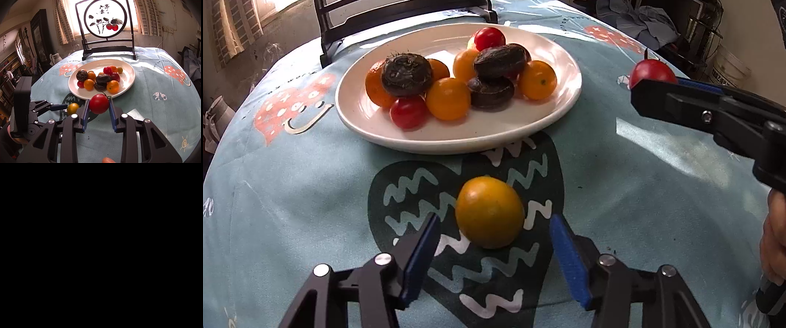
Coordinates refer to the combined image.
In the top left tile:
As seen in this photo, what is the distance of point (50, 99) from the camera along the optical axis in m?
0.269

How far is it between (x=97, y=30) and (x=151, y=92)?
0.486 meters

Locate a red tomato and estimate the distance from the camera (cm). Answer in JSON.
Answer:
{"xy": [99, 103], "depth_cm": 10.7}

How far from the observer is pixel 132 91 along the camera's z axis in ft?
0.736

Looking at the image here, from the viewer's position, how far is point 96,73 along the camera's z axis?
34.4 cm

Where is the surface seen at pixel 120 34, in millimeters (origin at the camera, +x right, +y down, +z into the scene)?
(296, -659, 894)

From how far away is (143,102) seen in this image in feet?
0.598

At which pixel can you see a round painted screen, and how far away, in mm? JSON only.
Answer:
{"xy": [105, 18], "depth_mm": 361}

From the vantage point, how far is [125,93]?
222 millimetres

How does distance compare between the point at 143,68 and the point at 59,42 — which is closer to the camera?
the point at 143,68

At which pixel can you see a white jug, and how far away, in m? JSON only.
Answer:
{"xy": [55, 58], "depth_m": 0.966}

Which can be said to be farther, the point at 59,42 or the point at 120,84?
the point at 59,42

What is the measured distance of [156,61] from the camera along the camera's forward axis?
32.7 centimetres

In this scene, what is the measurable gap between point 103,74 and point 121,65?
0.150 metres

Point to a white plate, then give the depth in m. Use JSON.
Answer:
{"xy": [130, 70], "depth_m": 0.282}

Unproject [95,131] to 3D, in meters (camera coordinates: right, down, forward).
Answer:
(-0.011, 0.118, 0.157)

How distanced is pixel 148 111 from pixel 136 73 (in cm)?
17.6

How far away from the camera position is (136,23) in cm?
73.5

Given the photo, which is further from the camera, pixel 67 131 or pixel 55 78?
pixel 55 78

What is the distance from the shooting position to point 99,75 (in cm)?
23.0

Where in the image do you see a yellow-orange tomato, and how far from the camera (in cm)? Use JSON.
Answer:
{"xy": [73, 108], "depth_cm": 18.6}

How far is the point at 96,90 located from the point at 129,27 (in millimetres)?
1014
